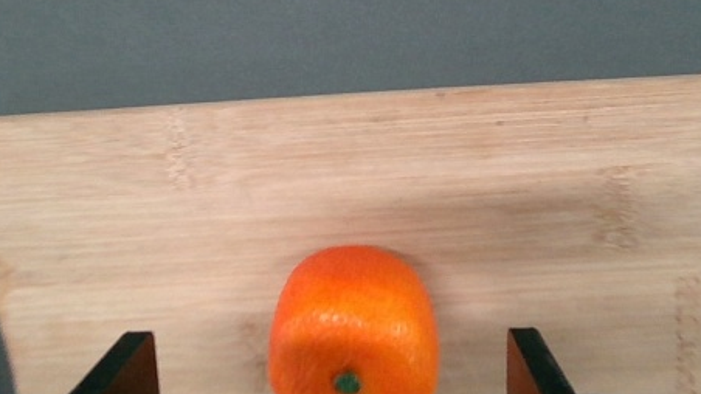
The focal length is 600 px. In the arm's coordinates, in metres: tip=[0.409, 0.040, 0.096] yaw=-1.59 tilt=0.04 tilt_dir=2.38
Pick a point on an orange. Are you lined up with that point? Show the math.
Orange: at (355, 345)
Spot straight below the gripper: (346, 305)
Error right in the image ≈ 0.003 m
Error up in the image ≈ -0.013 m
Image right, in the arm's axes = (cos(yaw), sin(yaw)) = (cos(-1.59), sin(-1.59)) = (-0.019, -1.000)
Image up, in the arm's axes = (-sin(yaw), cos(yaw)) = (1.000, -0.019)
Move = error right · image right + error up · image up = 0.003 · (-0.019, -1.000) + (-0.013) · (1.000, -0.019) = (-0.013, -0.003) m
Target = tip + move = (0.409, 0.040) + (-0.013, -0.003) = (0.396, 0.037) m
Length of the move = √((-0.013)² + (-0.003)²) = 0.013 m
Lined up (within 0.02 m)? 0.013 < 0.02, so yes
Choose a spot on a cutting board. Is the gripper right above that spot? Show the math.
Cutting board: at (579, 211)
Spot straight below the gripper: (346, 305)
Error right in the image ≈ 0.095 m
Error up in the image ≈ 0.021 m
Image right, in the arm's axes = (cos(yaw), sin(yaw)) = (cos(-1.59), sin(-1.59)) = (-0.019, -1.000)
Image up, in the arm's axes = (-sin(yaw), cos(yaw)) = (1.000, -0.019)
Move = error right · image right + error up · image up = 0.095 · (-0.019, -1.000) + 0.021 · (1.000, -0.019) = (0.019, -0.095) m
Target = tip + move = (0.409, 0.040) + (0.019, -0.095) = (0.428, -0.055) m
Length of the move = √(0.019² + (-0.095)²) = 0.097 m
Lined up (within 0.02 m)? 0.097 ≥ 0.02, so no
